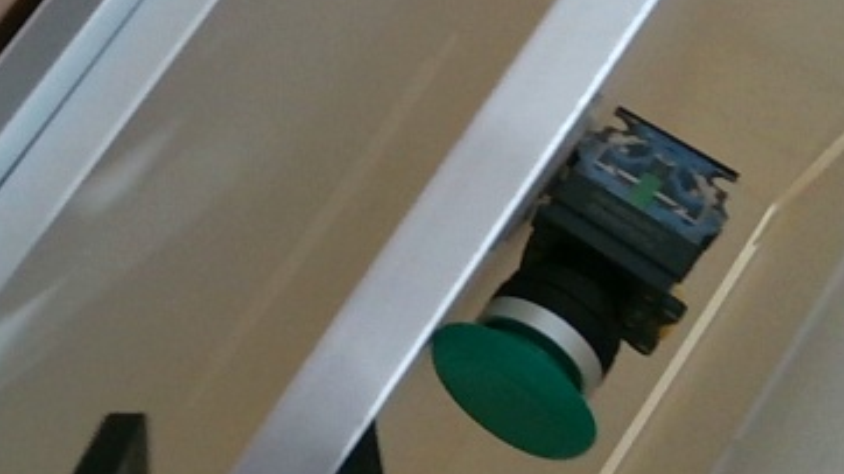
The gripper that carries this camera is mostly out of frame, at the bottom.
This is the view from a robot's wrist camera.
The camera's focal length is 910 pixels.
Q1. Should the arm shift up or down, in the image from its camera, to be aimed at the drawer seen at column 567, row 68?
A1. Up

